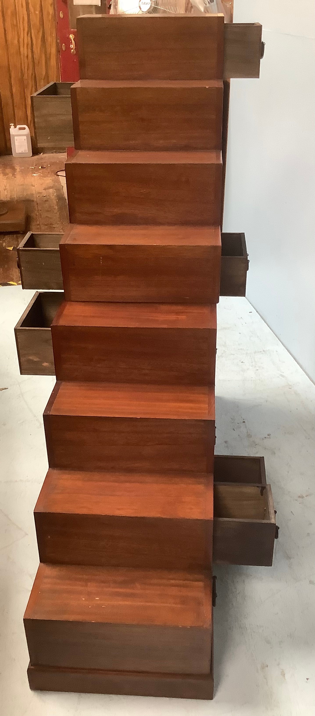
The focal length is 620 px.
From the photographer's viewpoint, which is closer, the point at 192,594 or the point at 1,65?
the point at 192,594

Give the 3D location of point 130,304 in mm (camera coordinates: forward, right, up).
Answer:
(1600, -71, 138)

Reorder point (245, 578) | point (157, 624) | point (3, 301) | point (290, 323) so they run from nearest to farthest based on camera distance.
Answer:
1. point (157, 624)
2. point (245, 578)
3. point (290, 323)
4. point (3, 301)

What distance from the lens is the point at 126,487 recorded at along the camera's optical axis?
1.52 metres

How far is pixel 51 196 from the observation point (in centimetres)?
492

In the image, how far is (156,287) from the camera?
1571 mm

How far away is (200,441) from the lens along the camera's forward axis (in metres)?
1.49

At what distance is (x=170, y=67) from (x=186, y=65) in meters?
0.04

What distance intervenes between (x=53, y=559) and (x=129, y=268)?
75cm

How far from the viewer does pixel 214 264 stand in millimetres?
1525

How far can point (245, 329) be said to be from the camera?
10.1 ft

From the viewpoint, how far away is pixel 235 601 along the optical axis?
1.73 m

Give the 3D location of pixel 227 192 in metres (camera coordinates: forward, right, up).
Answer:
(3.54, 0.40, 0.95)

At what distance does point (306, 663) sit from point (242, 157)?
7.92 feet

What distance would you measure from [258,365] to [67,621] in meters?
1.63

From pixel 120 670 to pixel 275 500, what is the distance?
79 cm

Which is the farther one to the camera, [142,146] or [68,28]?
[68,28]

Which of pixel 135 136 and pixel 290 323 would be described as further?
pixel 290 323

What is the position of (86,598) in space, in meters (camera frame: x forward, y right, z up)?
(1.47, -0.17, -0.57)

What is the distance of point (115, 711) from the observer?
1466 millimetres

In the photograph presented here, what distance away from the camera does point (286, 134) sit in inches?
103

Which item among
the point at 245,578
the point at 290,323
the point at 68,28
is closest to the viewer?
the point at 245,578

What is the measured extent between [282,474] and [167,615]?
881 millimetres
